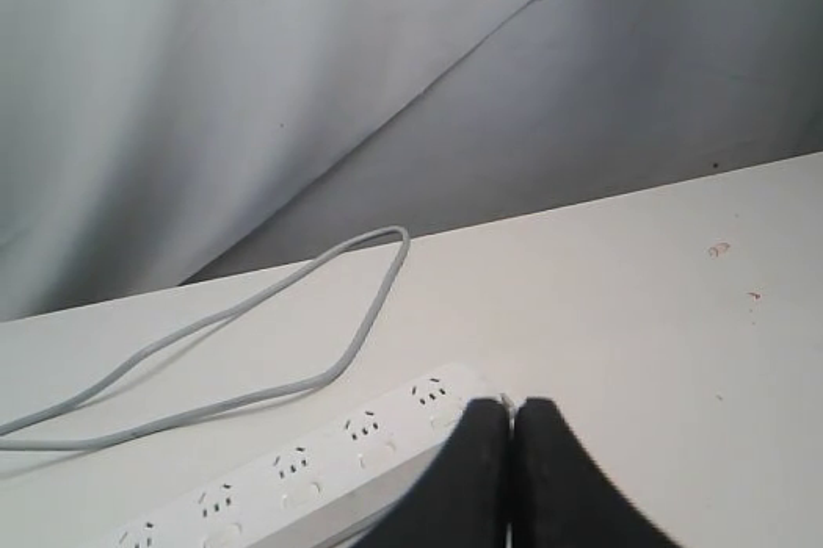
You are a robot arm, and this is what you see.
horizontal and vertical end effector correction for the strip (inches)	left by 4.6, down by 7.1
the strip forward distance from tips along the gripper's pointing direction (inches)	8.9
